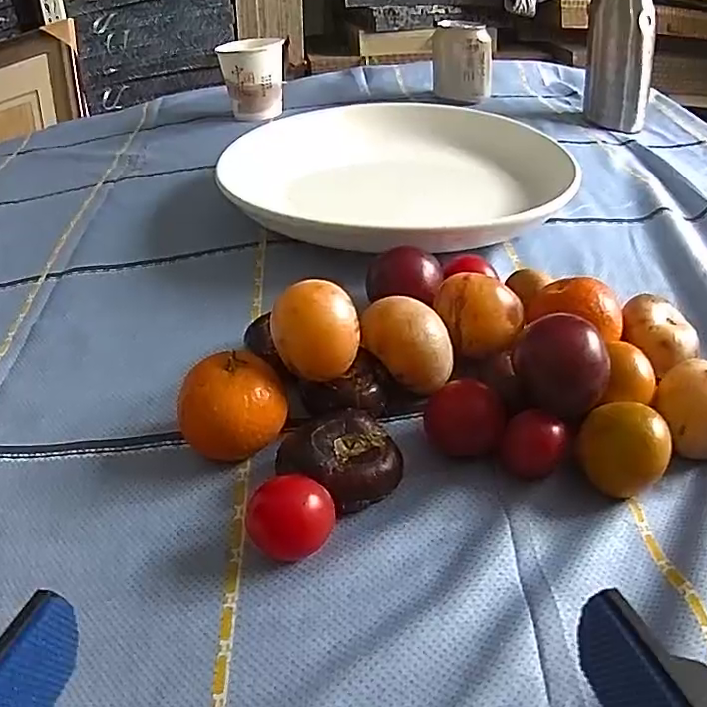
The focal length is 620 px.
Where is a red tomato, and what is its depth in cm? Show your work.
Pixel: (287, 510)
Edges: (259, 548), (321, 485)
Size in pixels = √((321 − 259)² + (548 − 485)²) = 88 px
Real size ≈ 3.1 cm
Depth = focal length × real size / size in pixels = 620 × 3.1 / 88 = 21.8 cm
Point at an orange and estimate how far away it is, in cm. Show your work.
Pixel: (232, 406)
Edges: (182, 436), (276, 375)
Size in pixels = √((276 − 182)² + (436 − 375)²) = 112 px
Real size ≈ 4.6 cm
Depth = focal length × real size / size in pixels = 620 × 4.6 / 112 = 25.5 cm
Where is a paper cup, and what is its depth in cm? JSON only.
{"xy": [254, 64], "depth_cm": 55.0}
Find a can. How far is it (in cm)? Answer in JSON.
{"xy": [460, 46], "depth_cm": 55.3}
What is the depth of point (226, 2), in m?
1.196
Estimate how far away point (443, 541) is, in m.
0.219
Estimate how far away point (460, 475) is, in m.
0.241
